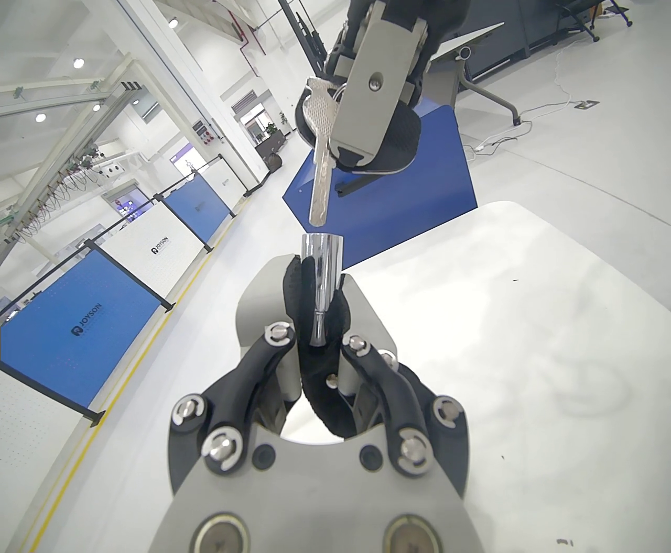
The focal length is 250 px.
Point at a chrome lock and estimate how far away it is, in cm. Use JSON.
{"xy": [323, 261], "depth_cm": 11.0}
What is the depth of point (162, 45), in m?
3.933
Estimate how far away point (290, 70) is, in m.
5.937
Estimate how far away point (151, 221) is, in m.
3.522
